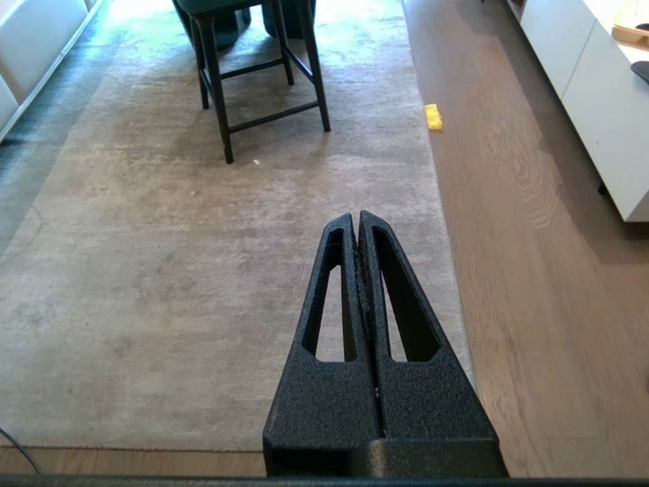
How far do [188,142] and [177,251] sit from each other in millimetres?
540

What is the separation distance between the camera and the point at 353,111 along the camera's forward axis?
5.853 feet

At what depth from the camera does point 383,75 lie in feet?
6.346

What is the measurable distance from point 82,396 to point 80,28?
5.662ft

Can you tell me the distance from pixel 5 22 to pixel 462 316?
1.856 metres

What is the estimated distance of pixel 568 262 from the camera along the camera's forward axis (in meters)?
1.294

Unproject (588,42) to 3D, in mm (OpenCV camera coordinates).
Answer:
(847, -644, 1414)

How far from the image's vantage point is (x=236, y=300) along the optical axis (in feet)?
4.096

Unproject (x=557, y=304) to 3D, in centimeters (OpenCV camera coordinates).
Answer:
(64.3, 16.8, 120.8)

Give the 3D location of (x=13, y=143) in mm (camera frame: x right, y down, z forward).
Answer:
(-1269, -410, 1755)

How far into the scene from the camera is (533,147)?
1.619 metres

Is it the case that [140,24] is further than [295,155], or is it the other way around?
[140,24]

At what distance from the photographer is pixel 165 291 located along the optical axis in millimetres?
1277

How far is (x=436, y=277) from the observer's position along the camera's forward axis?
1269 mm

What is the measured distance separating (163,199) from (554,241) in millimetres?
1284

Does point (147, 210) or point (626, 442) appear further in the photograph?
point (147, 210)

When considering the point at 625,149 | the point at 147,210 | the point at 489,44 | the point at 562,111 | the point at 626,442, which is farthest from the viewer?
the point at 489,44

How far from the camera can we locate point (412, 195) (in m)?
1.478

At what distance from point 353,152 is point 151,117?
87.3cm

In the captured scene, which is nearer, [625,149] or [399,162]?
[625,149]

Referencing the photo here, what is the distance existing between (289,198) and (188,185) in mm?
375

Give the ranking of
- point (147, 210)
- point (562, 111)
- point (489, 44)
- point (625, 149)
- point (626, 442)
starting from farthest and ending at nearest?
point (489, 44)
point (562, 111)
point (147, 210)
point (625, 149)
point (626, 442)

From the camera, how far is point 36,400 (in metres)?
1.090
